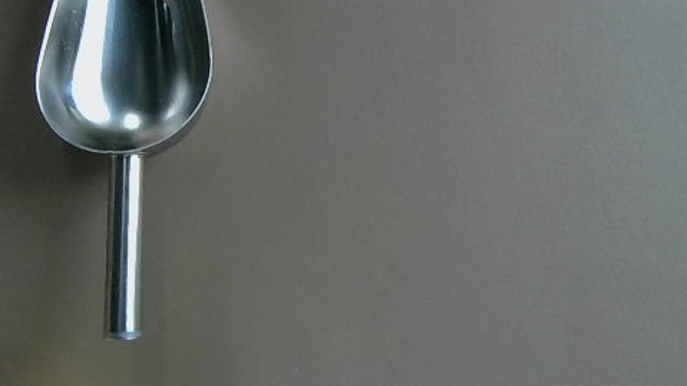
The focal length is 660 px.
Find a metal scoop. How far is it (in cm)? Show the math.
Position in the image: (124, 69)
Endpoints: (40, 108), (177, 140)
Apparent size = √((177 - 40)² + (140 - 108)²) = 141 px
Physical size ≈ 7.7 cm
Distance from the camera = focal length · physical size / apparent size = 660 · 7.7 / 141 = 36.0 cm
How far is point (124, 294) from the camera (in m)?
0.335
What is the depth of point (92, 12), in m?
0.388
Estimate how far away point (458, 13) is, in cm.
40.2
